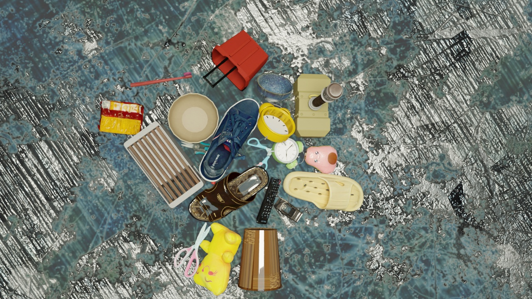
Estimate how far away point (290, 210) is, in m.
1.165
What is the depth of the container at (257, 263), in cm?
114.8
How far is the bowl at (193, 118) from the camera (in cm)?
117.1
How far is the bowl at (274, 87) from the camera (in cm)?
118.0
